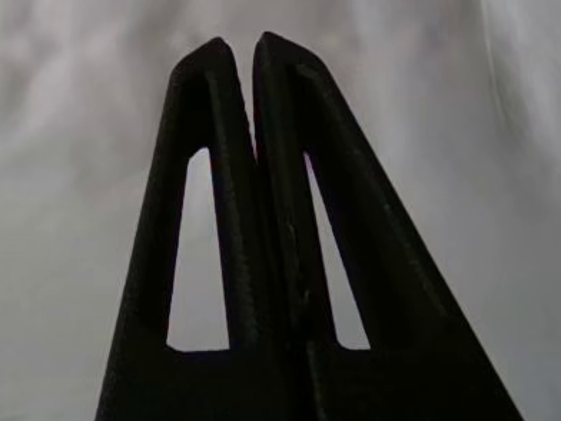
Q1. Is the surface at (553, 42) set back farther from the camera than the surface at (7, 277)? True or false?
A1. true

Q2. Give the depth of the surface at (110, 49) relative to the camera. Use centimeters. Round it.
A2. 35 centimeters

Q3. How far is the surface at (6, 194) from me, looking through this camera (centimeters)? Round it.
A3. 33 centimeters

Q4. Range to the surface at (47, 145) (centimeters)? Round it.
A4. 33 centimeters

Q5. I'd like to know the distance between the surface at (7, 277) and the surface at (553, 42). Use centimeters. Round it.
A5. 24 centimeters

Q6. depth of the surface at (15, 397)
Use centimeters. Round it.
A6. 31 centimeters

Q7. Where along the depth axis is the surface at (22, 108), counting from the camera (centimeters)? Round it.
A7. 33 centimeters

